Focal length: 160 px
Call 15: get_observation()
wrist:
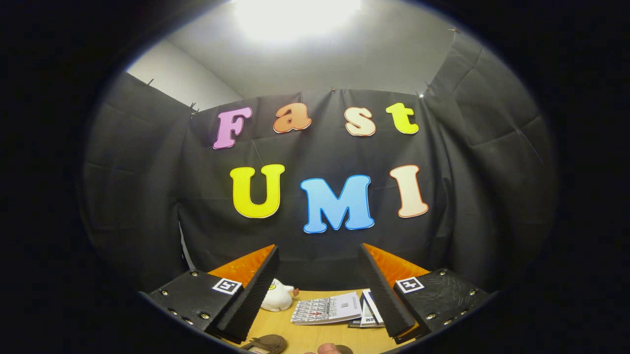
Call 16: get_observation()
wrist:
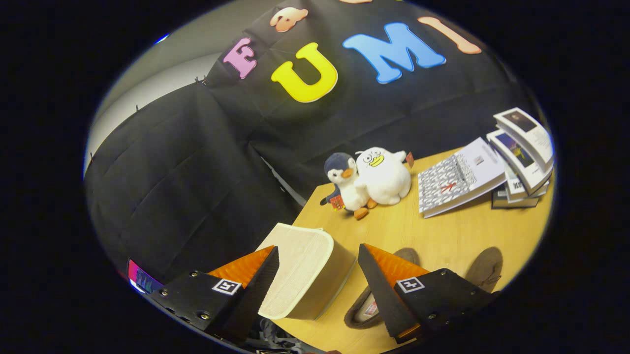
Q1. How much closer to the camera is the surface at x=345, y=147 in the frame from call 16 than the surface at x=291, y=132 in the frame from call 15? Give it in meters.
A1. 0.127 m.

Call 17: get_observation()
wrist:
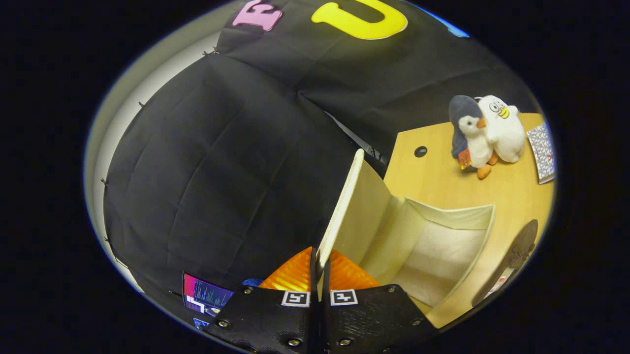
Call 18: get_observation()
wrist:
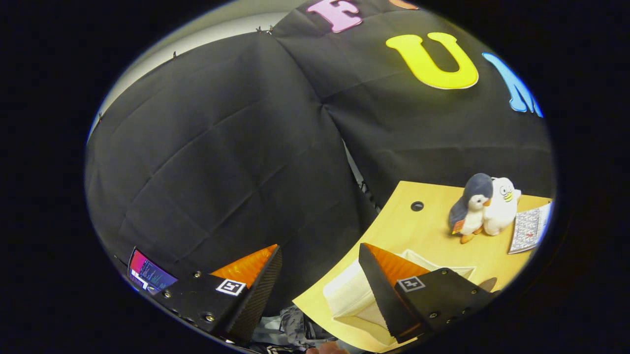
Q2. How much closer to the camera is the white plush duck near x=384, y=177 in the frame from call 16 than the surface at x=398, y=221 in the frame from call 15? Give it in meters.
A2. 0.306 m.

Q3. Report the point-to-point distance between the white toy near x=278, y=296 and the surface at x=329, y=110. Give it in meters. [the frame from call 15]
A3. 1.151 m.

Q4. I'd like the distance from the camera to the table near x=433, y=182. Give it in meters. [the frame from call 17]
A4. 0.428 m.

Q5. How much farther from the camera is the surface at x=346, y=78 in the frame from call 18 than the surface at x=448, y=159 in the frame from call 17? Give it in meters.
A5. 0.205 m.

